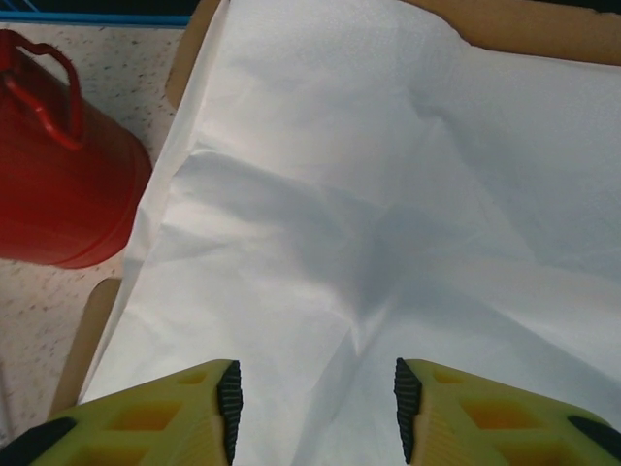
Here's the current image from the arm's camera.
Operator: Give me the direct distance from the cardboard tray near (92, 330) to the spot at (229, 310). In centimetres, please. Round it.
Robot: 6
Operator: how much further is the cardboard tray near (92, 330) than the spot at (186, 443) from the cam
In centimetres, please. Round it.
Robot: 9
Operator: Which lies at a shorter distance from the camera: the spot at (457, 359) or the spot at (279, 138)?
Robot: spot at (457, 359)
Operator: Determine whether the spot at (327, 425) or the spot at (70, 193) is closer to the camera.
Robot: spot at (327, 425)
